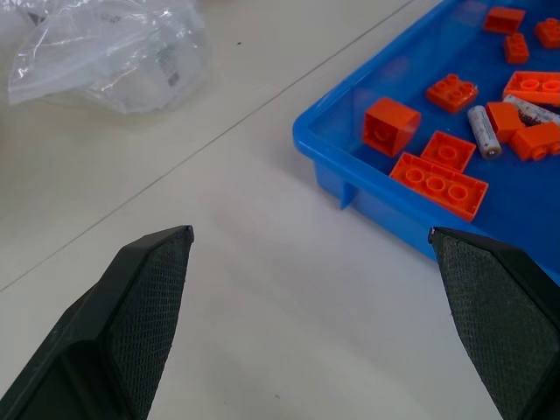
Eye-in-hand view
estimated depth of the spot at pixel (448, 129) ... 27.3 cm
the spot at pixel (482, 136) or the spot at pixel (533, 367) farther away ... The spot at pixel (482, 136)
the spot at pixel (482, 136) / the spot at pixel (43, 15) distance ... 35.5 cm
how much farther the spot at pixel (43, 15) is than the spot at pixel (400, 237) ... 4.6 cm
